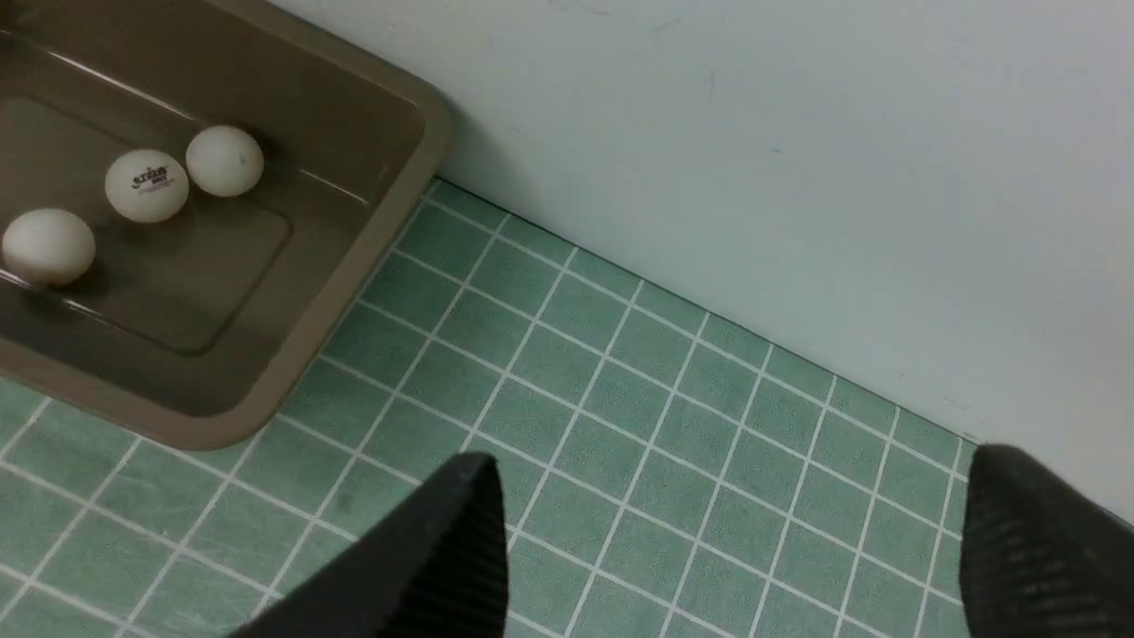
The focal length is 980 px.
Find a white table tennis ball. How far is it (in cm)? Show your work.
Position in the image: (144, 182)
Endpoints: (146, 149), (146, 222)
Span in pixels = 222 - 149 = 73 px
Physical span ≈ 3.9 cm
Distance from the camera = focal length * physical span / span in pixels = 980 * 3.9 / 73 = 52.4 cm
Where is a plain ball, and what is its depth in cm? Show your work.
Position in the image: (48, 240)
Endpoints: (48, 208), (48, 284)
Span in pixels = 284 - 208 = 76 px
Physical span ≈ 3.8 cm
Distance from the camera = focal length * physical span / span in pixels = 980 * 3.8 / 76 = 49.0 cm
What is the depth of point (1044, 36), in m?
0.394
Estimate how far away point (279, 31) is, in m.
0.531
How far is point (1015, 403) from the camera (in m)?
0.609
